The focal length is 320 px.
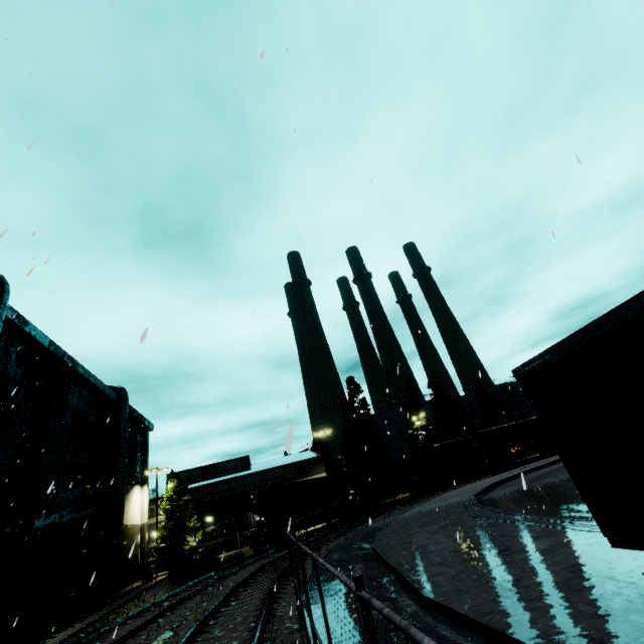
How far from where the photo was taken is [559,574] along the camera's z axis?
21.8ft

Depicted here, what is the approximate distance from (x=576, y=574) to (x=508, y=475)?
31.2 metres

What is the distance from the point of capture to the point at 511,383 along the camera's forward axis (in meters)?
65.6

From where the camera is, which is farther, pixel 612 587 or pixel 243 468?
pixel 243 468

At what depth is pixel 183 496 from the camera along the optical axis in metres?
36.1

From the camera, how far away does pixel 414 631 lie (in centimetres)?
118

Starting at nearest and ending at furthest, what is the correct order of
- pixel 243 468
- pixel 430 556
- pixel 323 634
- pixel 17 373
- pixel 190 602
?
1. pixel 323 634
2. pixel 430 556
3. pixel 190 602
4. pixel 17 373
5. pixel 243 468

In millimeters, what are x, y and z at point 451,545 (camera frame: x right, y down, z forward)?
(4533, 7849, 11289)

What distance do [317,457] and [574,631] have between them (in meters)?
41.8

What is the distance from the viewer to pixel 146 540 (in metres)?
34.2

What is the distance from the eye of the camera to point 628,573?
19.4 ft

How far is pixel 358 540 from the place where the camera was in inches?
758

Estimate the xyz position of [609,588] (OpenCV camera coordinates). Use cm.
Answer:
(496, 460, 556)

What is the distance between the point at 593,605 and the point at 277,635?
6.62 meters

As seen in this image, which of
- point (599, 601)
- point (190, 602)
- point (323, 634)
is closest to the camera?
point (599, 601)

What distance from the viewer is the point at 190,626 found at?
1055 centimetres

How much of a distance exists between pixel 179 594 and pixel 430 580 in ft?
50.7

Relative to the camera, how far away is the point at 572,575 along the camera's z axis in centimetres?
645

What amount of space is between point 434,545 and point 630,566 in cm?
710

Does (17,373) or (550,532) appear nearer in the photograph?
(550,532)

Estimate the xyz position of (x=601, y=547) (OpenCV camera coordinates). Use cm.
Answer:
(641, 519, 739)

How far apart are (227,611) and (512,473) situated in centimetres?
3252

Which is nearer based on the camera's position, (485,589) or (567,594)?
(567,594)
